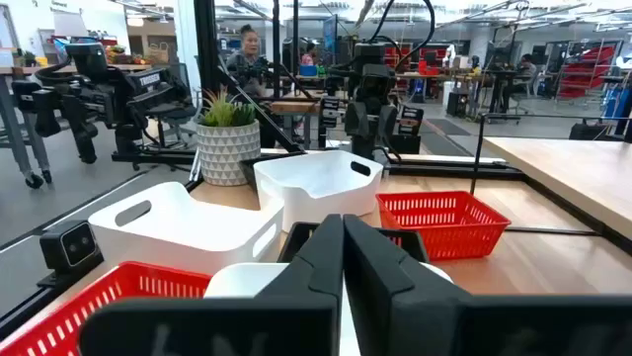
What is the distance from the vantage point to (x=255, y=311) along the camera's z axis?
3.4cm

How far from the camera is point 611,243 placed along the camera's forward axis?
485mm

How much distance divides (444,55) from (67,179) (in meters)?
4.18

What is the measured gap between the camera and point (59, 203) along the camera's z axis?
205.6cm

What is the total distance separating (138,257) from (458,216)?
0.45 meters

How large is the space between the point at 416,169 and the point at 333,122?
25.4cm

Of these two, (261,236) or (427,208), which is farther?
(427,208)

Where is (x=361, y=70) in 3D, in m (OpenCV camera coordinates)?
(0.087, -0.202, 0.597)

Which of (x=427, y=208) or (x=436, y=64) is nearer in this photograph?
(x=427, y=208)

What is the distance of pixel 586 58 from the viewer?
3703 millimetres

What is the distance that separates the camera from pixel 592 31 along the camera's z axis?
3.64m

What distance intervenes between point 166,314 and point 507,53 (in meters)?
4.68

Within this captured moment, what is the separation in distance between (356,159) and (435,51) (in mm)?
4045

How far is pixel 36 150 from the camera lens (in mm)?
2250

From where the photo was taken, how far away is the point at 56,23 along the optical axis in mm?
3093

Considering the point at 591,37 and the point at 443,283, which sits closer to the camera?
the point at 443,283

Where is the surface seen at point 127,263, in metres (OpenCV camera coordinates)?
(-0.187, 0.084, 0.318)

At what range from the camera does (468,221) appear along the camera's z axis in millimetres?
492

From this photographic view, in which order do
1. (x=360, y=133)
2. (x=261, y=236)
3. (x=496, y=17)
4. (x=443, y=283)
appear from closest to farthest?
(x=443, y=283)
(x=261, y=236)
(x=360, y=133)
(x=496, y=17)

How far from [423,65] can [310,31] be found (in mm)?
1608

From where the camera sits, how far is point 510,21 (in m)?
3.79

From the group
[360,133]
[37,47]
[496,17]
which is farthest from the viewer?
[496,17]

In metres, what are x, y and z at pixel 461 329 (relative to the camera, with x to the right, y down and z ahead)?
(0.018, 0.019, 0.039)
